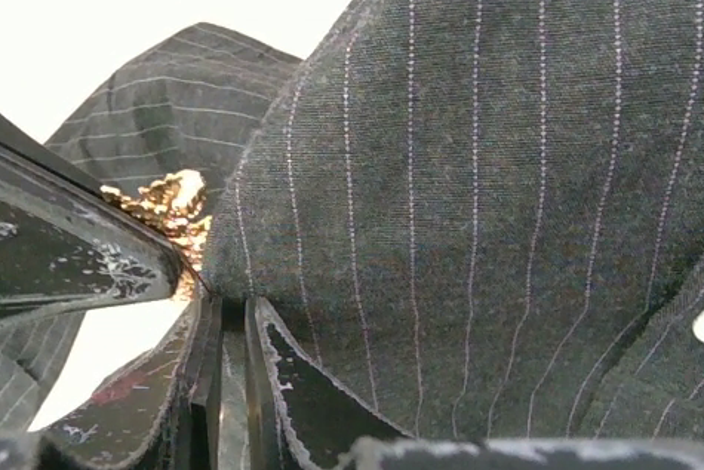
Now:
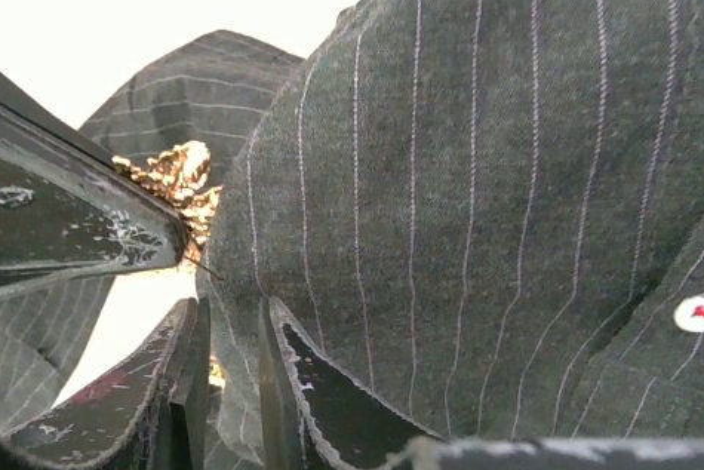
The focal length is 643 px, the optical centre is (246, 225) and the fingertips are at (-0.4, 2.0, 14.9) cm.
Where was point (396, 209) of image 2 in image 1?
[394, 231]
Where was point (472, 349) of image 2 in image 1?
[481, 375]
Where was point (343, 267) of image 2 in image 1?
[341, 289]
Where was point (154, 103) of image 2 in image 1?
[135, 104]
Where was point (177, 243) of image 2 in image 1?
[171, 275]
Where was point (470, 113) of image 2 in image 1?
[471, 129]
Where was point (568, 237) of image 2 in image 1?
[580, 253]
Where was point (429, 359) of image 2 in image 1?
[436, 386]
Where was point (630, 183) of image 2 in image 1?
[647, 197]
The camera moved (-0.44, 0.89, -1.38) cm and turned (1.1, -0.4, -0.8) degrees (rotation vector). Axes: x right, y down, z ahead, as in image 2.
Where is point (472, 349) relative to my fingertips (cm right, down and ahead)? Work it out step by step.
Same point in image 1: (481, 375)
Lens distortion: small
Without the rotation = (481, 375) rotated by (-1.1, 0.4, 0.8) degrees = (485, 392)
Shift in y = 392 - 349 = 43 px
Pixels from centre = 392 - 225 = 167 px
Depth = (focal length * move down - pixels from centre * move ahead) / shift = (643 * 0.89 - 167 * (-1.38)) / 43 = (572.27 - (-230.46)) / 43 = 802.73 / 43 = 18.7 cm
Right of the camera = (x - centre x) * depth / focal length = (472 - 246) * 18.7 / 643 = 6.6 cm
Down from the camera = (y - centre y) * depth / focal length = (349 - 225) * 18.7 / 643 = 3.6 cm
From the fingertips = (right, down, depth) - fingertips = (6.6, 3.6, 18.7) - (-0.4, 2.0, 14.9) = (7.0, 1.6, 3.8) cm
Between the fingers? no
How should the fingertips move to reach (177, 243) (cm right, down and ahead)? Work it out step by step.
Same point in image 1: (171, 275)
Lens distortion: small
Without the rotation = (171, 275) rotated by (-1.1, 0.4, 0.8) degrees = (175, 286)
Shift in y = 286 - 243 = 43 px
Pixels from centre = 286 - 225 = 61 px
Depth = (focal length * move down - pixels from centre * move ahead) / shift = (643 * 0.89 - 61 * (-1.38)) / 43 = (572.27 - (-84.18)) / 43 = 656.45 / 43 = 15.3 cm
Right of the camera = (x - centre x) * depth / focal length = (177 - 246) * 15.3 / 643 = -1.6 cm
Down from the camera = (y - centre y) * depth / focal length = (243 - 225) * 15.3 / 643 = 0.4 cm
From the fingertips = (right, down, depth) - fingertips = (-1.6, 0.4, 15.3) - (-0.4, 2.0, 14.9) = (-1.2, -1.6, 0.4) cm
Between the fingers? maybe
